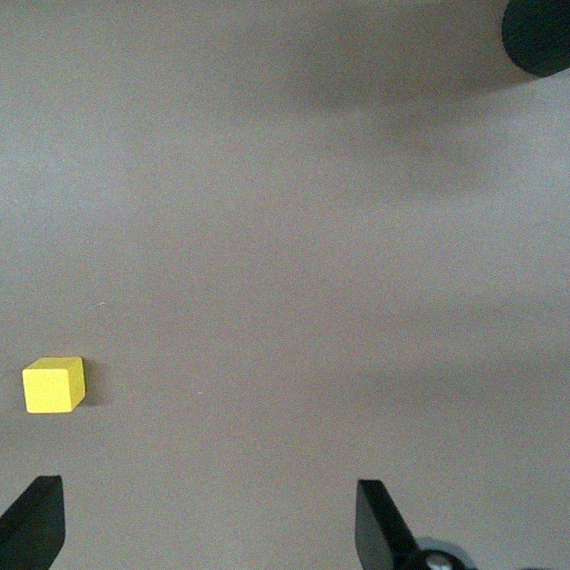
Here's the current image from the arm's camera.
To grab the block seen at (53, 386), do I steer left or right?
Left.
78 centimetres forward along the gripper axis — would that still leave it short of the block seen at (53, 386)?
No.
